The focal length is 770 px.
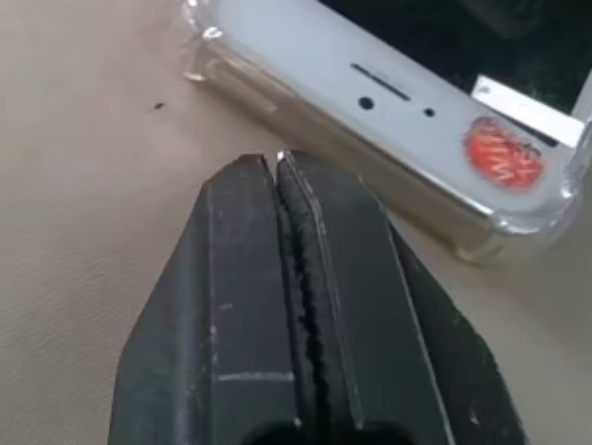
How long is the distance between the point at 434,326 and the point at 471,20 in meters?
0.067

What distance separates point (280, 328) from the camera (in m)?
0.065

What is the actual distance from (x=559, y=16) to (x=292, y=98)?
0.048 metres

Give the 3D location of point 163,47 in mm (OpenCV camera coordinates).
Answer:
(-20, -26, 113)

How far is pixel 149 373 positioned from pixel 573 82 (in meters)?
0.083

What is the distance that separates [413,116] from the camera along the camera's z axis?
109 mm

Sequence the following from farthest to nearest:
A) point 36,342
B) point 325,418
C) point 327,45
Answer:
point 327,45 → point 36,342 → point 325,418

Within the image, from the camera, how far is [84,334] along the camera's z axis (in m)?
0.090

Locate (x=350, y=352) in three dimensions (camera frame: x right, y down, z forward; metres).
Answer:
(0.004, 0.010, 0.063)

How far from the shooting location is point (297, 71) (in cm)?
10.6

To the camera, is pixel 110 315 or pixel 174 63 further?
pixel 174 63

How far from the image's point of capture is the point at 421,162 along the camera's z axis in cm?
10.6

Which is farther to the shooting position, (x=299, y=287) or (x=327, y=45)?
(x=327, y=45)

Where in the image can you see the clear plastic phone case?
[221,45]

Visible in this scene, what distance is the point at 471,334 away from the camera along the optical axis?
0.227 ft

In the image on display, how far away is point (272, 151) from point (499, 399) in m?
0.057

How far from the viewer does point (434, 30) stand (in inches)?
4.59

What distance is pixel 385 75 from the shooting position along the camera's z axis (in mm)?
111
